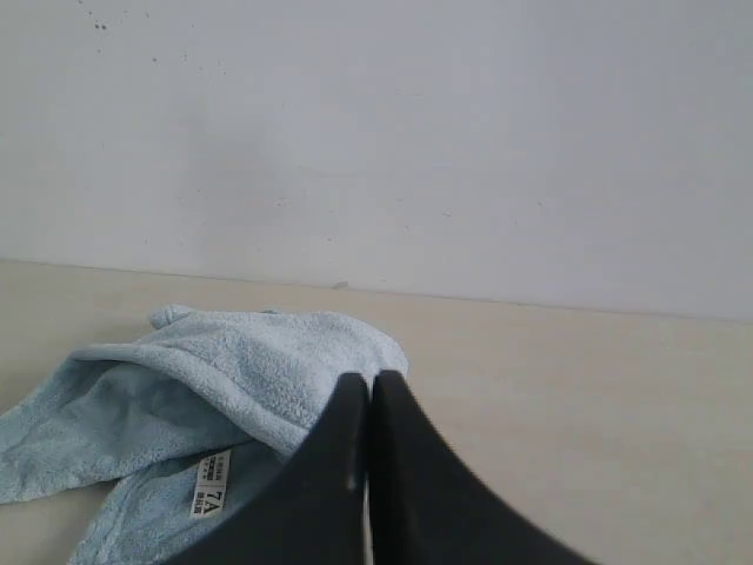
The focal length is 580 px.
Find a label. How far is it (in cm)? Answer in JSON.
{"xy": [210, 489], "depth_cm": 40.9}
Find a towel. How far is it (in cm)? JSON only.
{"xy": [241, 381], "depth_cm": 43.9}
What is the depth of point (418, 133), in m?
0.654
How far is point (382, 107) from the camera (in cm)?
65.3
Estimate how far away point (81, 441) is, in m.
0.461
